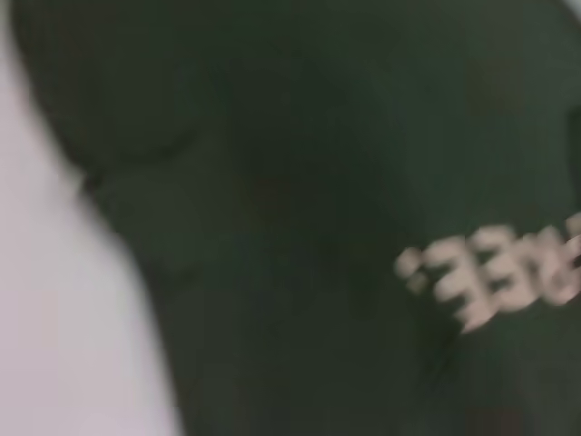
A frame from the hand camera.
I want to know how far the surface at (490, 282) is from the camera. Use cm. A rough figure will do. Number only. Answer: 35
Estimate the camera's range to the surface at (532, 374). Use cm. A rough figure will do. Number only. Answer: 33
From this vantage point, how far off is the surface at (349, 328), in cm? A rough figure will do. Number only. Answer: 29
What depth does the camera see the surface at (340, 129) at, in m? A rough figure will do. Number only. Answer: 0.35
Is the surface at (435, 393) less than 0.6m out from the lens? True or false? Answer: True.
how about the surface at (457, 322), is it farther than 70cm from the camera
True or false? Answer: False.
